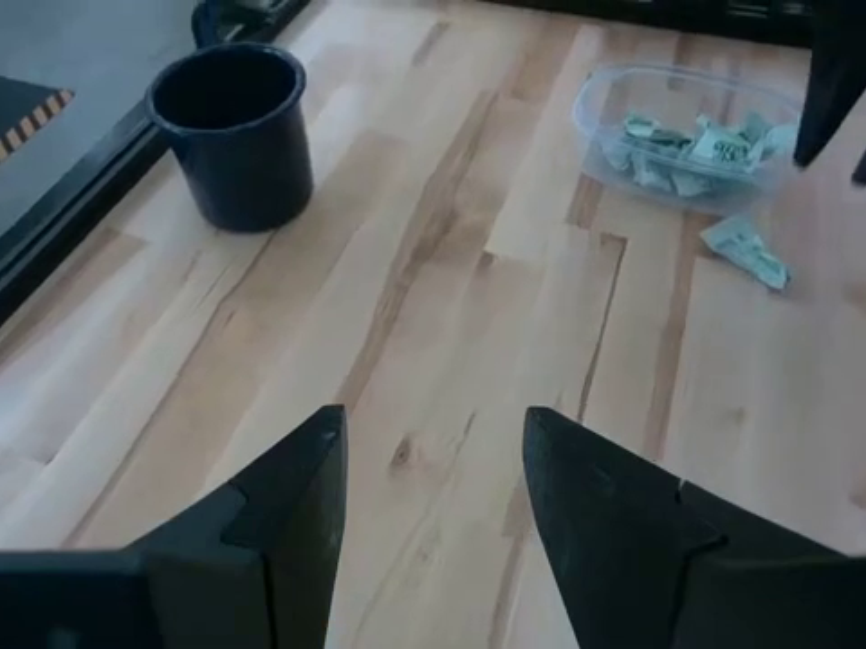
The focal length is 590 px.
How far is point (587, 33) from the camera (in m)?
0.536
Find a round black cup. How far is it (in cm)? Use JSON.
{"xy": [224, 96], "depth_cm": 41.6}
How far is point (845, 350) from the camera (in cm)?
33.2
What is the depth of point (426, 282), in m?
0.379
